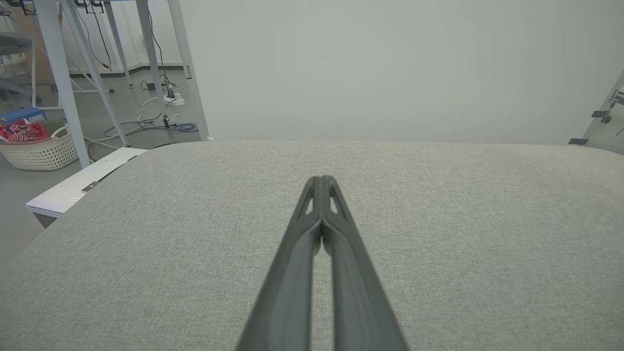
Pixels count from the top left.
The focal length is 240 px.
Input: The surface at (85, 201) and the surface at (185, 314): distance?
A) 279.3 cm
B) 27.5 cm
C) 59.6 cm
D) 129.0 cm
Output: B
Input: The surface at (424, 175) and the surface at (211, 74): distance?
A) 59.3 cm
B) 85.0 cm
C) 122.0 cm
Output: A
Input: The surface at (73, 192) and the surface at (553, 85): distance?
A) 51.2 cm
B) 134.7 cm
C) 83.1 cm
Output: B
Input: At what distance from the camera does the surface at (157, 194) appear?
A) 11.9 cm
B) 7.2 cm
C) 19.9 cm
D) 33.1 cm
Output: D
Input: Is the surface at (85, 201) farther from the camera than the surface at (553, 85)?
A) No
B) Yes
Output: A
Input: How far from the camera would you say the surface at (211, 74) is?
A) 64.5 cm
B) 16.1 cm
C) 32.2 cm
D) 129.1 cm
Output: A
